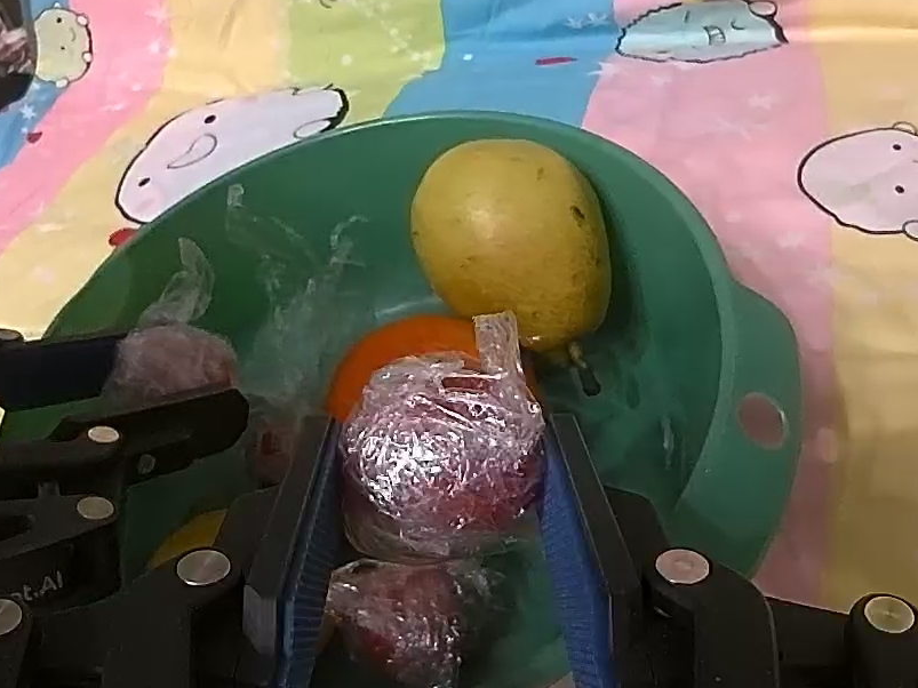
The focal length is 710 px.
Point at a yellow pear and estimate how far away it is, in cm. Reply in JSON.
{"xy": [511, 241], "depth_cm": 18.4}
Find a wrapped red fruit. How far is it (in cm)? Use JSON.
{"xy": [402, 628], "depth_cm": 15.5}
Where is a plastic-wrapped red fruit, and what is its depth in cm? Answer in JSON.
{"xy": [440, 454], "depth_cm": 10.3}
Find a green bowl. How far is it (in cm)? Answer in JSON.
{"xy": [718, 296], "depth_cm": 14.3}
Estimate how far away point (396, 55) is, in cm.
47.7
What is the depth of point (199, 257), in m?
0.24
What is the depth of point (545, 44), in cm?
43.0
